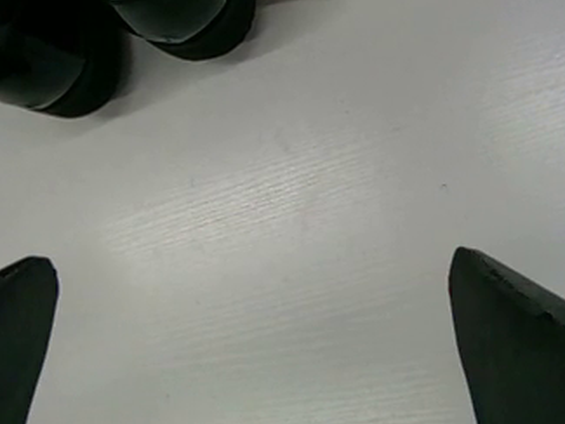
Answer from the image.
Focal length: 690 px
Operator: I'd like the distance from the camera to pixel (240, 54). Measure in meters. Answer in JSON.
Robot: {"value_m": 0.451}
Operator: Is distance camera to pixel (360, 421) smaller than 0.2 metres? Answer in JSON.
Robot: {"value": false}
Operator: What's the camera depth reading for pixel (228, 63) (meters)? Answer in JSON.
Robot: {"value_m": 0.454}
Operator: Report the depth value at pixel (517, 242). Measure in meters. Answer in JSON.
Robot: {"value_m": 0.401}
Operator: Not the pixel distance, the real one: how far is pixel (240, 54) from pixel (228, 63) (meters)? Answer in JSON.
Robot: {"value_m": 0.010}
Operator: Give me the range from the camera to pixel (372, 30). Measure in meters. Answer in JSON.
Robot: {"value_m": 0.423}
